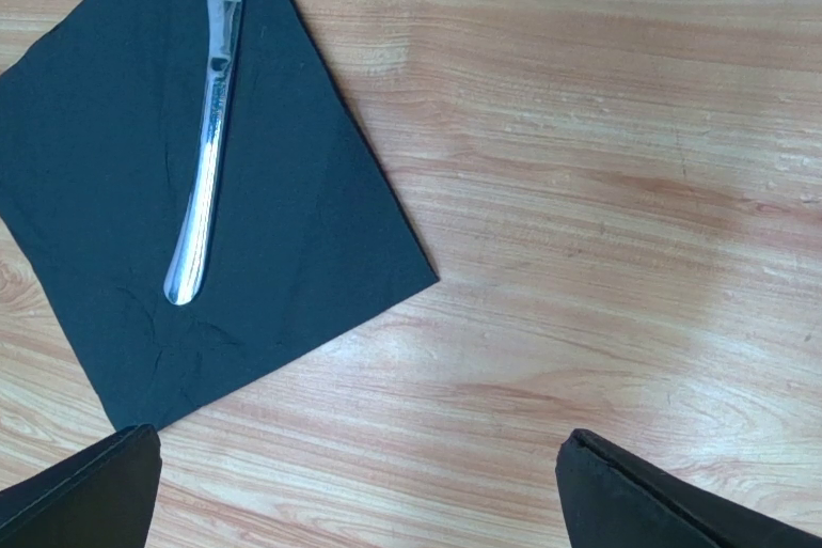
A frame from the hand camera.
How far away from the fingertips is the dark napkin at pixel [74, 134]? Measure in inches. 10.9 inches
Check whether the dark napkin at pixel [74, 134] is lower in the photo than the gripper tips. no
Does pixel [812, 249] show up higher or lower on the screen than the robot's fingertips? higher
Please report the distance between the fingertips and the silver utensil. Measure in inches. 8.5 inches
